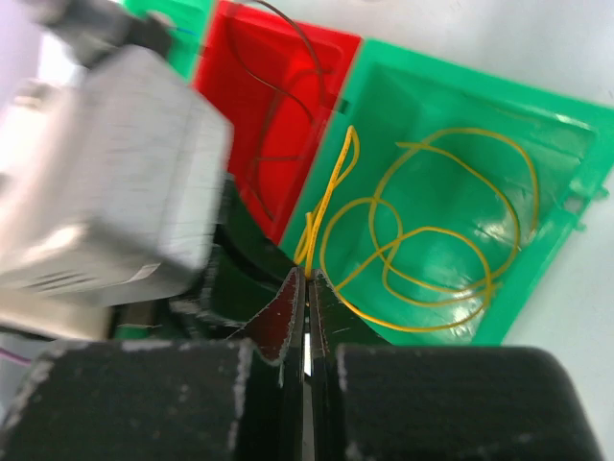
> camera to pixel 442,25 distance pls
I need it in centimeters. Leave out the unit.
23.9
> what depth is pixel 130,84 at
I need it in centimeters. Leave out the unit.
6.4
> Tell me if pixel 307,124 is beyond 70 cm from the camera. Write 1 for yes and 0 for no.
0
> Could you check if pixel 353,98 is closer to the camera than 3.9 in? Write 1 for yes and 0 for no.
0
